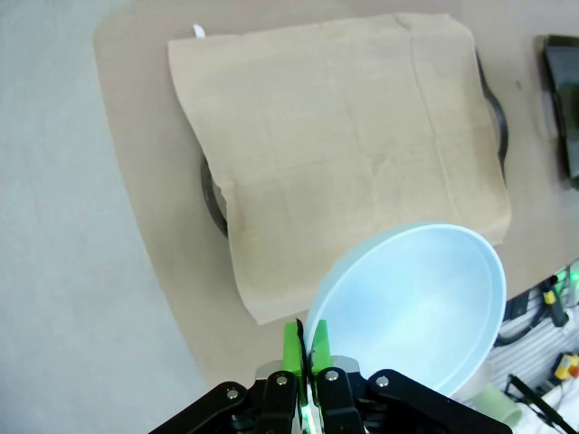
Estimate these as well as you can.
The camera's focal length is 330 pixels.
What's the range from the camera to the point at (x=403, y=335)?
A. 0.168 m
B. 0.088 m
A

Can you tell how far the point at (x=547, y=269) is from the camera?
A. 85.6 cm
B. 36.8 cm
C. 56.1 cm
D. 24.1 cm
C

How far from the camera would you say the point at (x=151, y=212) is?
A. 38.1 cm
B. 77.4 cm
A

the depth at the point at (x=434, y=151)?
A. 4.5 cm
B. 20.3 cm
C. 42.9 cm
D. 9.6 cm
C

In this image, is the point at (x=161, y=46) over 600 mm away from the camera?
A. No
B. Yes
A

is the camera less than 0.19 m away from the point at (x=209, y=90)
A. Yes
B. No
B

